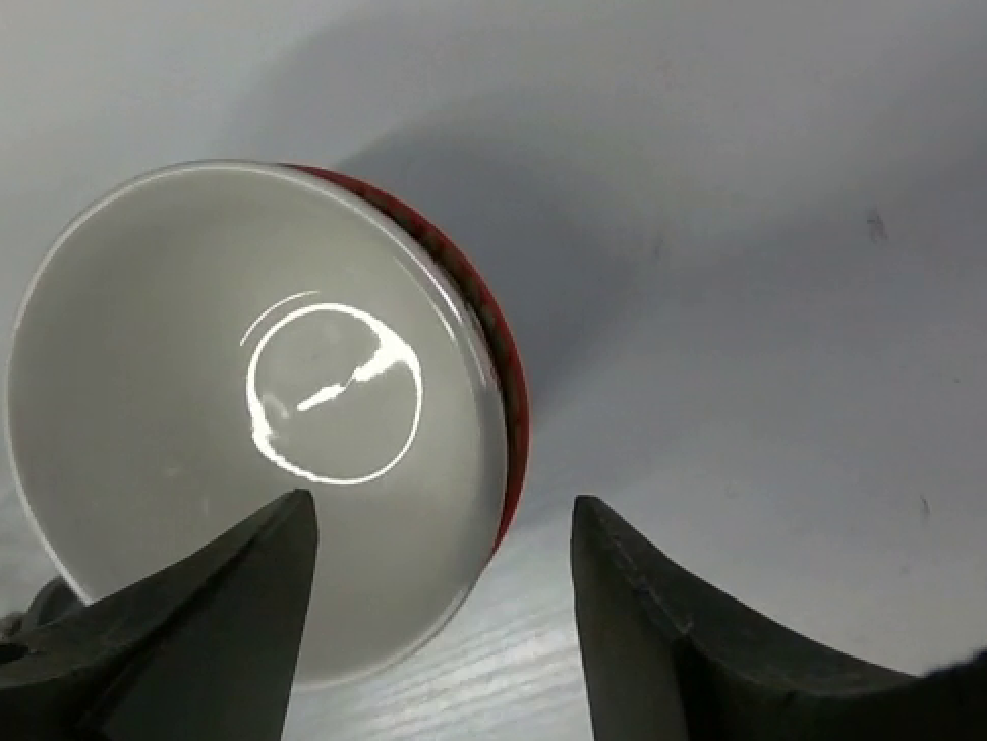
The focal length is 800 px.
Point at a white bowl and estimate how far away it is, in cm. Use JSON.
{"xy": [237, 338], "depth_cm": 21.6}
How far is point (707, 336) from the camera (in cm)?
21.2
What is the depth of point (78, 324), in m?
0.174
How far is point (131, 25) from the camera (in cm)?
22.8
